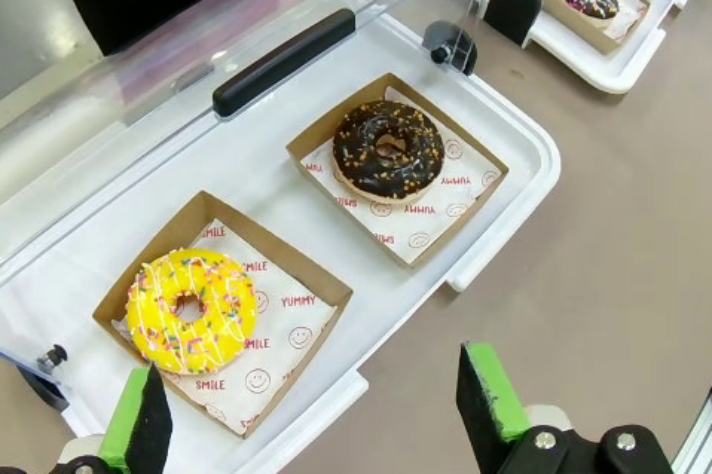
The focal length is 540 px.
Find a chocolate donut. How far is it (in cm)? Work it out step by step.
Pixel: (388, 143)
Endpoints: (333, 150), (443, 150)
Size in the image = 443 - 333 = 110 px
Actual size: about 9.2 cm
Depth = focal length * actual size / size in the image = 540 * 9.2 / 110 = 45.2 cm
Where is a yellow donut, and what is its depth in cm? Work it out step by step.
Pixel: (186, 349)
Endpoints: (127, 311), (256, 311)
Size in the image = 256 - 127 = 129 px
Actual size: about 9.2 cm
Depth = focal length * actual size / size in the image = 540 * 9.2 / 129 = 38.5 cm
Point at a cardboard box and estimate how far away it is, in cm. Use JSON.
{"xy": [202, 208], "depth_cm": 41.2}
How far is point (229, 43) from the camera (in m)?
0.285
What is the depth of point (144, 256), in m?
0.388
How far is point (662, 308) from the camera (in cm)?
40.6
